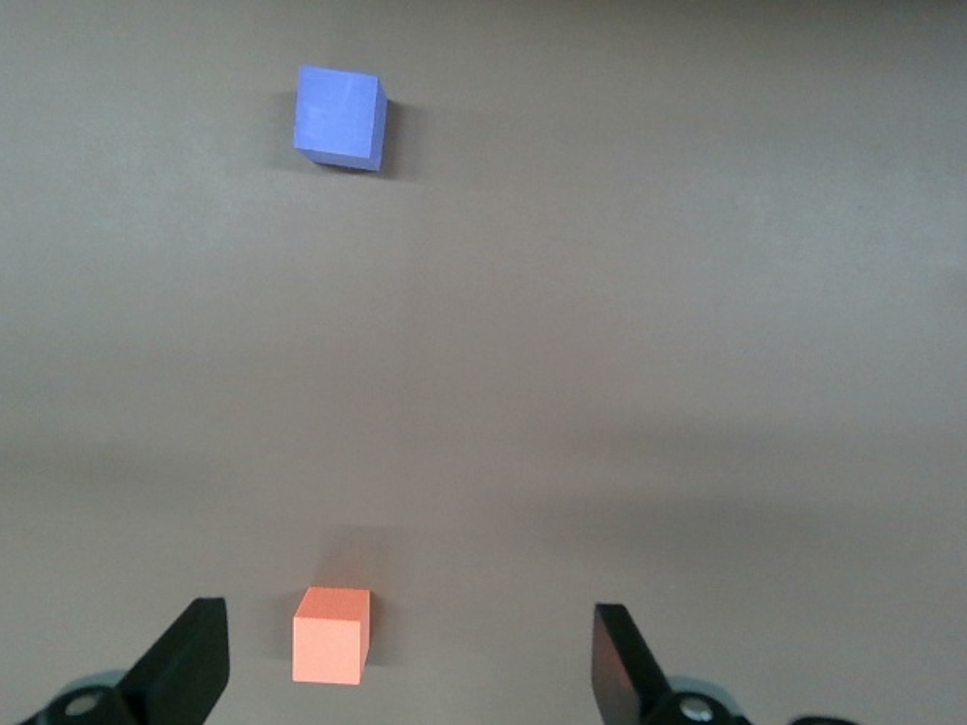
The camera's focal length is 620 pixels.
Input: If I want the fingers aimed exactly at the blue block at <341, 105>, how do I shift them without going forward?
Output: left 7.3 cm, then up 23.7 cm
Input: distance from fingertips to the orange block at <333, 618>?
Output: 42.9 cm
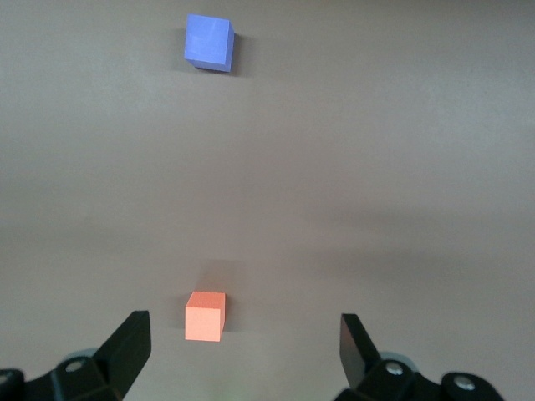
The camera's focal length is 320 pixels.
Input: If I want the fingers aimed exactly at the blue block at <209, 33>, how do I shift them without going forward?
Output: left 7.1 cm, then up 26.1 cm
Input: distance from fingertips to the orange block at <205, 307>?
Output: 42.4 cm
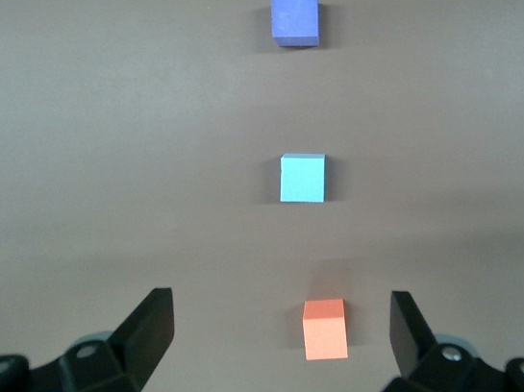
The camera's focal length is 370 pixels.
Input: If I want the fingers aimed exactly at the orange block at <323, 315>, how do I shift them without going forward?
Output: right 3.4 cm, then down 20.5 cm
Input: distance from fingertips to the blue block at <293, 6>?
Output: 41.0 cm
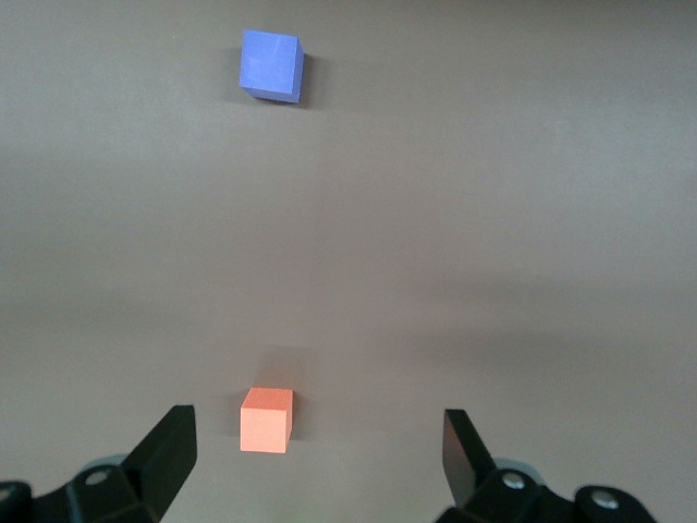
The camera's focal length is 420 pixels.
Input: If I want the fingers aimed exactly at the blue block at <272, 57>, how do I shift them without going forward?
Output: left 7.2 cm, then up 24.9 cm
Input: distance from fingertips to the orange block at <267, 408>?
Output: 42.6 cm
